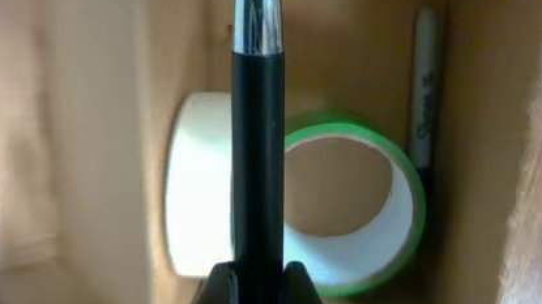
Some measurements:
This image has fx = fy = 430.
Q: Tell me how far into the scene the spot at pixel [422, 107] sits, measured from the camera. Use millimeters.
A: 233 millimeters from the camera.
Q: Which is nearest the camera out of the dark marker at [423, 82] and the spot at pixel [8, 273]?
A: The dark marker at [423, 82] is closer to the camera.
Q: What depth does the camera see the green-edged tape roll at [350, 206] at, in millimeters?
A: 258 millimeters.
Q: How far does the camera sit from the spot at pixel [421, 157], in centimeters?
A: I'd estimate 23.7 centimeters.
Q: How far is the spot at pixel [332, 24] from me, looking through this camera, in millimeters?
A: I'd say 230 millimeters.
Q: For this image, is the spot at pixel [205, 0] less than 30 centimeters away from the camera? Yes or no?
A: Yes
